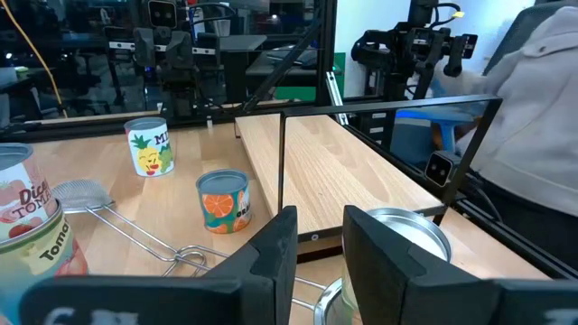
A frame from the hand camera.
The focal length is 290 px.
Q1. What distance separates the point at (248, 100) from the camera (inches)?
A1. About 29.8 in

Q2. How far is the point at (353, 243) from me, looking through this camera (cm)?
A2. About 9.0 cm

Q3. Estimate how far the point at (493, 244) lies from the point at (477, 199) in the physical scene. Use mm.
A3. About 90 mm

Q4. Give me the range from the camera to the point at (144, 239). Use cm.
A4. About 35.0 cm

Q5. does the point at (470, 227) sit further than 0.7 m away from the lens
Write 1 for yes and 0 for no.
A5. 0

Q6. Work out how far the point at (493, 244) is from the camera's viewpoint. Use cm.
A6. About 35.0 cm

